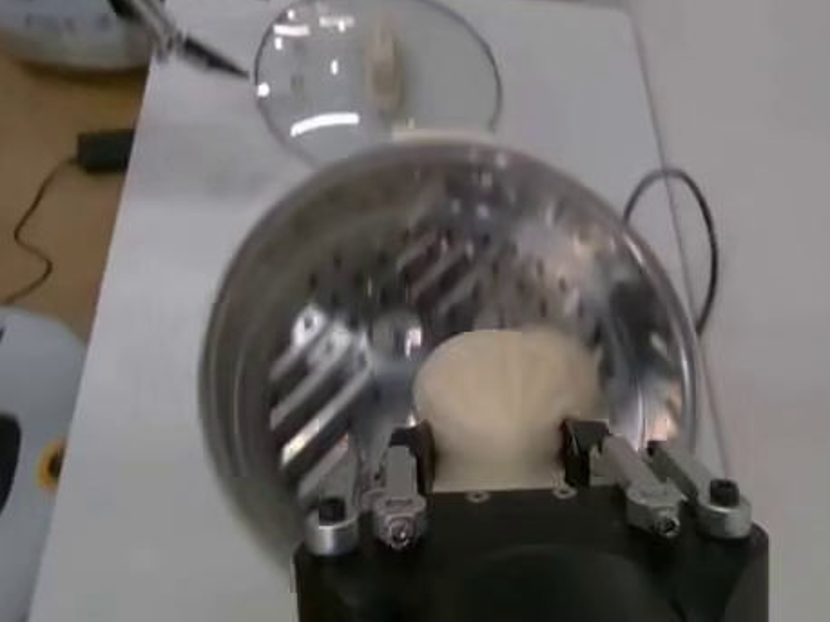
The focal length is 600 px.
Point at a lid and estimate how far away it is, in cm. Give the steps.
Pixel: (374, 66)
Opposite edges: (255, 90), (484, 43)
Apparent size = √((484 - 255)² + (90 - 43)²) = 234 px
True size ≈ 27.7 cm
Distance from the camera = focal length × true size / apparent size = 600 × 27.7 / 234 = 71.0 cm
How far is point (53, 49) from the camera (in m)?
1.413
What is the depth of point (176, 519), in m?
0.491
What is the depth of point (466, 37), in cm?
73.1
